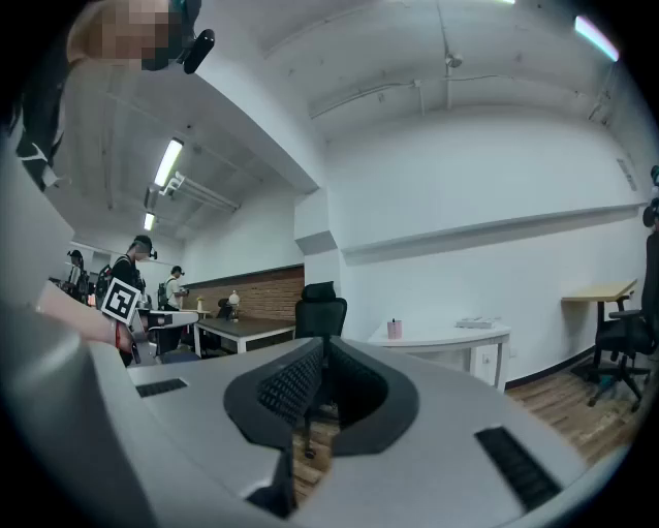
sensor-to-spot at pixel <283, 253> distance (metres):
1.93
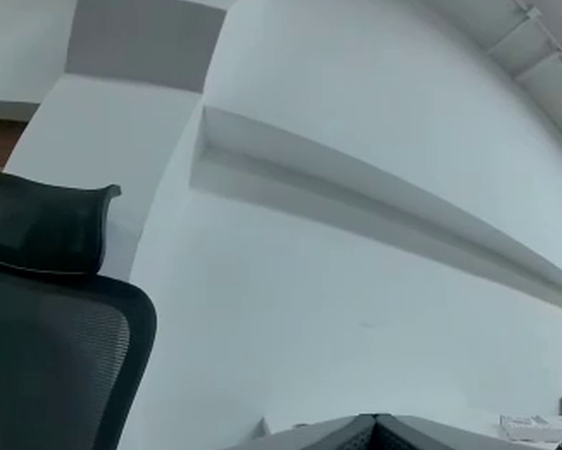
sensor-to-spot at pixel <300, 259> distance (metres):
0.76
